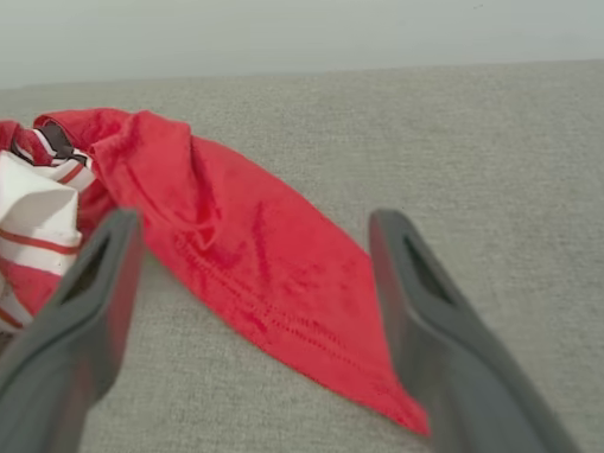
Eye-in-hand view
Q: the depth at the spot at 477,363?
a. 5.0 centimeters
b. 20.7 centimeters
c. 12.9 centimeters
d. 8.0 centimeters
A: d
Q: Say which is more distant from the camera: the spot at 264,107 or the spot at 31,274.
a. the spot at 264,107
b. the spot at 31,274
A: a
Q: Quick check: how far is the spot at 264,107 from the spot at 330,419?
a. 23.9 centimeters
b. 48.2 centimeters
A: a
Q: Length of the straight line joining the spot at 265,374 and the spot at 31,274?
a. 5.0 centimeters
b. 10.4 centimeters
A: b
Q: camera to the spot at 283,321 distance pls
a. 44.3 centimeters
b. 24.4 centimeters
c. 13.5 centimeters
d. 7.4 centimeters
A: b
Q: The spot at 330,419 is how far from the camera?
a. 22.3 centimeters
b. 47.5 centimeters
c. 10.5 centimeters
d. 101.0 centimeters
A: a
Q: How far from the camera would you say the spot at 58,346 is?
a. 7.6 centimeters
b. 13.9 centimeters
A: a
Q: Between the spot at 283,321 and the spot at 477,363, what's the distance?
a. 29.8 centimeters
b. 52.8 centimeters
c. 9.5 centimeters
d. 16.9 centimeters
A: d
